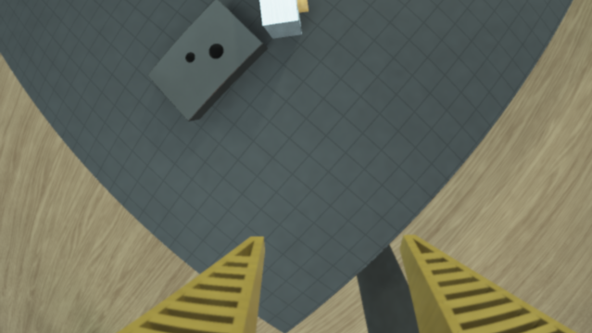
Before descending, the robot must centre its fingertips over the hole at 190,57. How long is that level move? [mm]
117 mm

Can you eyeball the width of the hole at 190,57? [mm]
7 mm

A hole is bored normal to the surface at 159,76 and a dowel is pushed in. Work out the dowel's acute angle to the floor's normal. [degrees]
0°

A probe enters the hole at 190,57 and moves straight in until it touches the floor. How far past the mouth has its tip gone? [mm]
11 mm

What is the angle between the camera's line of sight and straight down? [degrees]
13°

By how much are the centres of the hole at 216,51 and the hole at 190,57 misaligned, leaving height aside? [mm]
19 mm

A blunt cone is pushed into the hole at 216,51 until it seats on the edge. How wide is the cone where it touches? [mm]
11 mm

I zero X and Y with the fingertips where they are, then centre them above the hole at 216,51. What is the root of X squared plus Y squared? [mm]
105 mm

